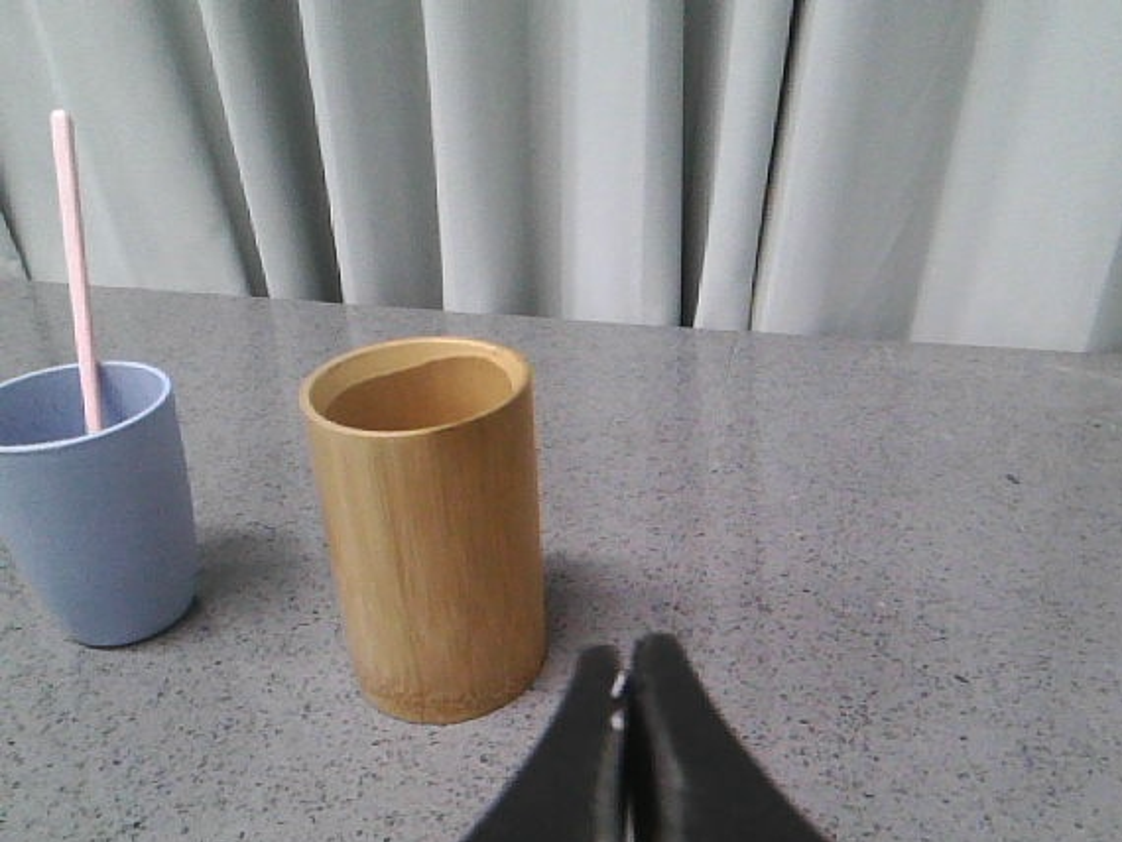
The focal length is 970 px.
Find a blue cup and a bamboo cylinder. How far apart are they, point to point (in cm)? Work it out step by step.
Blue cup: at (97, 502), depth ~ 37.1 cm
Bamboo cylinder: at (428, 522), depth ~ 32.5 cm
Difference across the image ~ 13.4 cm
Depth difference = 37.1 - 32.5 = 4.6 cm
Distance = sqrt(difference across the image**2 + depth difference**2) = sqrt(13.4**2 + 4.6**2) = 14.2 cm
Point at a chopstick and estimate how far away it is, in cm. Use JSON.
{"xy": [77, 268], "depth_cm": 40.5}
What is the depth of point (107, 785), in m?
0.349
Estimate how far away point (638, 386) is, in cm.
63.8
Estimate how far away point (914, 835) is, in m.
0.329
